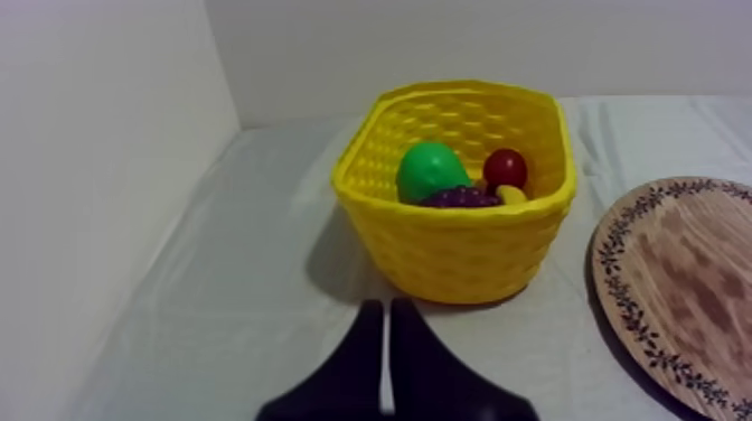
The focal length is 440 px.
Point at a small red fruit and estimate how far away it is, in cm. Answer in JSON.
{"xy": [505, 168], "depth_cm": 44.0}
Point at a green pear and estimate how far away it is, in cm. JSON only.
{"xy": [432, 169], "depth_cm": 38.6}
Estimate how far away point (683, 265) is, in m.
0.32
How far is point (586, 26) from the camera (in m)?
0.56
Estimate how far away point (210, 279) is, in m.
0.44
